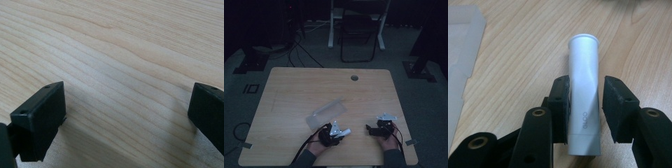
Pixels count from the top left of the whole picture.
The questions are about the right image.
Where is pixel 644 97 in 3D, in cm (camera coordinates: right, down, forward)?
(6.8, 1.1, 11.7)

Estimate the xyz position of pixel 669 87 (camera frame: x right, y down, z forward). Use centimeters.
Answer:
(9.2, 0.3, 11.9)

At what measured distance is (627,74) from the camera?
5.05 inches

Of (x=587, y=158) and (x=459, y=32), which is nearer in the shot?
(x=587, y=158)

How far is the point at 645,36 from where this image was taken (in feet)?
0.480

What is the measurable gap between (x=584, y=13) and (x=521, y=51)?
82 millimetres

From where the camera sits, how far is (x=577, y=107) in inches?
3.36

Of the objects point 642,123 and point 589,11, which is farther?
point 589,11

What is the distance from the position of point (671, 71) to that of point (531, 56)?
12.8 cm

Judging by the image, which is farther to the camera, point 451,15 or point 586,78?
point 451,15

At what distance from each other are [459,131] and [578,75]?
0.100 m

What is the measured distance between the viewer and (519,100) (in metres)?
0.126

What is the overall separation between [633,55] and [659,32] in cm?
4.3

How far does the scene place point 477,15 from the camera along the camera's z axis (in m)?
0.157

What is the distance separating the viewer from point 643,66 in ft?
0.429

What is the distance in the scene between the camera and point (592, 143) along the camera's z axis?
78 mm

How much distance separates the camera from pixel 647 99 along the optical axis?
11.7cm
